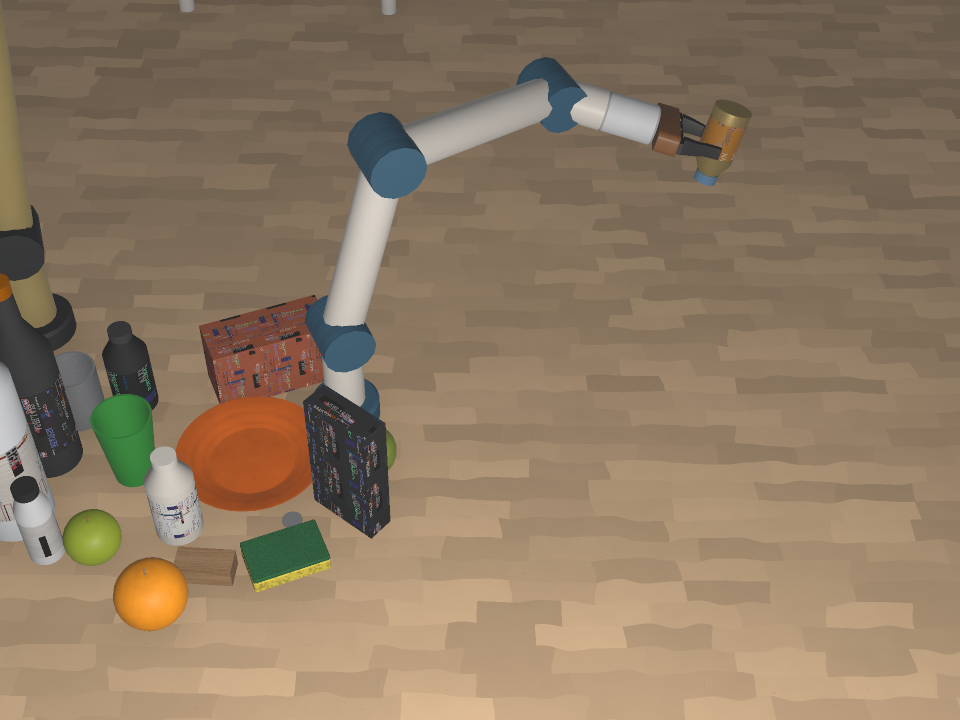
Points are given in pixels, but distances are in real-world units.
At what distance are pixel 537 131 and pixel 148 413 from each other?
35.39 inches

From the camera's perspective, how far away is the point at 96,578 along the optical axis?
1545 millimetres

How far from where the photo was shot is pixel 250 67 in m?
2.313

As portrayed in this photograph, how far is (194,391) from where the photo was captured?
1760mm

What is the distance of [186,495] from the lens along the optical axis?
1.528m

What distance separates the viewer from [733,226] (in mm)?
2026

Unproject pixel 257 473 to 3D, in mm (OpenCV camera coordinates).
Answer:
(-284, 145, 1657)

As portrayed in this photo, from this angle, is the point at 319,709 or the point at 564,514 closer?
the point at 319,709

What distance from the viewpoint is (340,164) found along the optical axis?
2.119 meters

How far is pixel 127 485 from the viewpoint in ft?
5.382

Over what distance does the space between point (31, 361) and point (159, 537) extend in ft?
0.858

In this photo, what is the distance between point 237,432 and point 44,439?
0.794 ft

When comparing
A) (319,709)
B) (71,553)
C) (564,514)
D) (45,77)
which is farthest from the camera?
(45,77)

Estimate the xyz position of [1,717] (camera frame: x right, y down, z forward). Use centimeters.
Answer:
(-52.2, 39.0, 141.6)

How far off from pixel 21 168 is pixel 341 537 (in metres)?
0.612

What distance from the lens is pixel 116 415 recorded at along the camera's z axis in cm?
162.4

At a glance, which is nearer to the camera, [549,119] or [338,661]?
[338,661]
